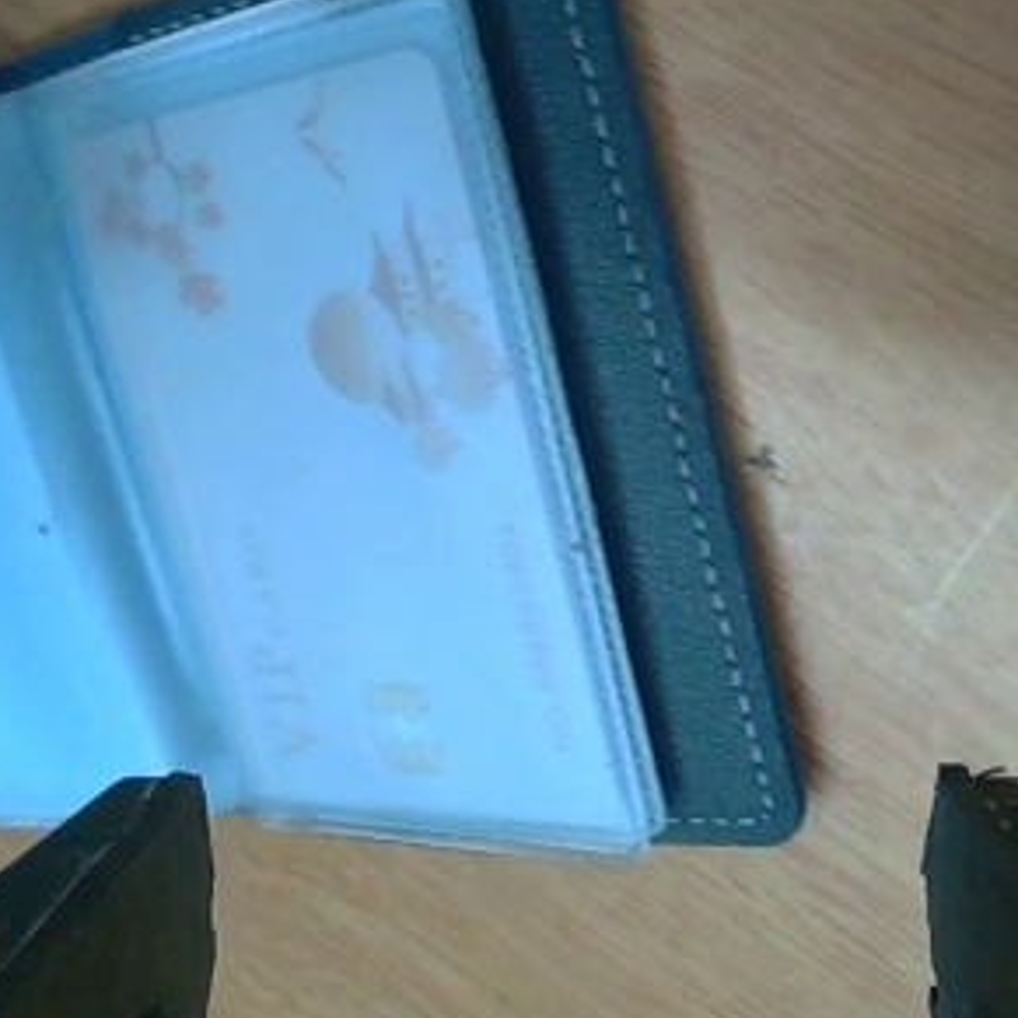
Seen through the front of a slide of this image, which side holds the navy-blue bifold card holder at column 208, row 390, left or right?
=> left
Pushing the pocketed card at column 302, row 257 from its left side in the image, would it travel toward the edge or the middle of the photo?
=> the middle
